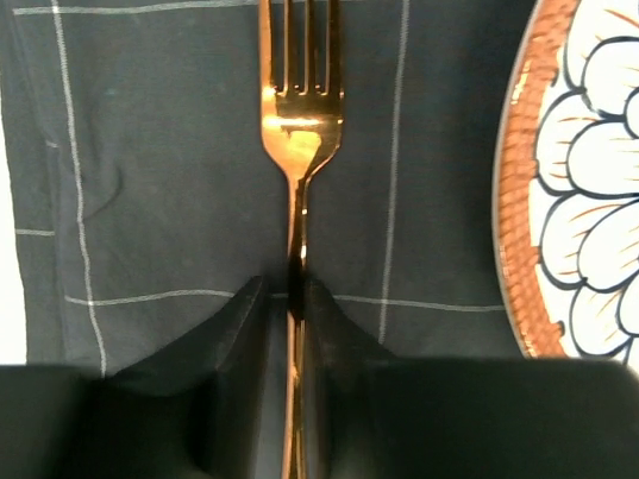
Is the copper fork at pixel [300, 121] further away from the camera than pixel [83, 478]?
Yes.
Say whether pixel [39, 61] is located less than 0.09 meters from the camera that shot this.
No.
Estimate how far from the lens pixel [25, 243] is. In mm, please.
Roughly 155 millimeters.
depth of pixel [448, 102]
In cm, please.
13 centimeters or so.
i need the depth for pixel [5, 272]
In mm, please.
I'd estimate 160 millimeters.
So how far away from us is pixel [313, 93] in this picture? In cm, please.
Roughly 13 centimeters from the viewpoint.
